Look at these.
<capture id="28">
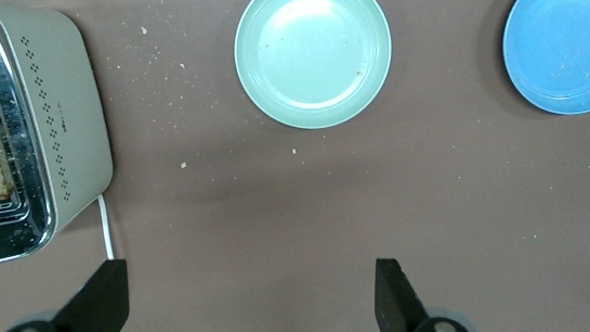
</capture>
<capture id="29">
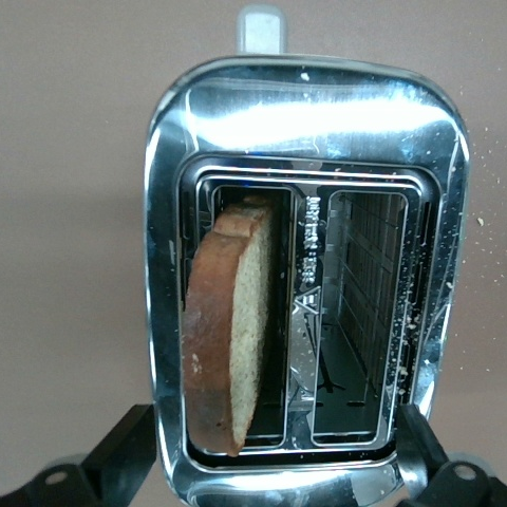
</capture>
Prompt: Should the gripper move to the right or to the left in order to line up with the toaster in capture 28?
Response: left

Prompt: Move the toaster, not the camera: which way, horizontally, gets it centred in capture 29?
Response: left

